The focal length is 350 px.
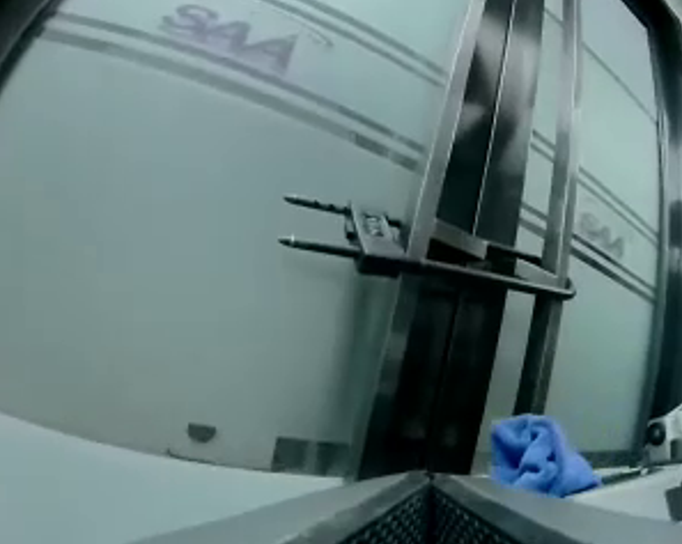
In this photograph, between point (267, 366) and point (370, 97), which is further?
point (370, 97)

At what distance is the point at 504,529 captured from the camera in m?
0.061

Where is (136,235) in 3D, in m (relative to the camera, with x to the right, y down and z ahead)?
(-0.237, -0.045, 0.394)

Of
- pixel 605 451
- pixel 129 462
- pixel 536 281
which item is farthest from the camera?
pixel 605 451

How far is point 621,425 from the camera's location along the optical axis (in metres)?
0.593

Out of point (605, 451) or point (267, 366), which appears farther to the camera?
point (605, 451)

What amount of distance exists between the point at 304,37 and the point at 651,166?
97.5 centimetres

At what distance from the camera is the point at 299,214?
1.470 feet

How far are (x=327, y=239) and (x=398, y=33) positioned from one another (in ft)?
1.251

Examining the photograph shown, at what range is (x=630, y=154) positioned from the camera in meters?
0.707

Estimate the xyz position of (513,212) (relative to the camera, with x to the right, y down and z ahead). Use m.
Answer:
(0.286, -0.108, 0.536)

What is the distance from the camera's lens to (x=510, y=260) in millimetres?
434

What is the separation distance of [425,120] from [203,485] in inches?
23.40

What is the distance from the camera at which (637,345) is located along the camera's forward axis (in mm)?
636

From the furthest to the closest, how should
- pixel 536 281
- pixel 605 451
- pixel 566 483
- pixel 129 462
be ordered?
pixel 605 451
pixel 536 281
pixel 129 462
pixel 566 483

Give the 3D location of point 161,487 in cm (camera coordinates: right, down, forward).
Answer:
(-22.5, 24.5, 36.0)

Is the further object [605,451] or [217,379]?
[605,451]

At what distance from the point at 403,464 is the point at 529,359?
243 mm

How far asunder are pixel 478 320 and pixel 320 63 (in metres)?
0.451

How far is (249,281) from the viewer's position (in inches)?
16.62

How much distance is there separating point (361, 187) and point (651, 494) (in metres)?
0.452

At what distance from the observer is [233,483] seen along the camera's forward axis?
0.382m

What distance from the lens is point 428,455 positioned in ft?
1.464
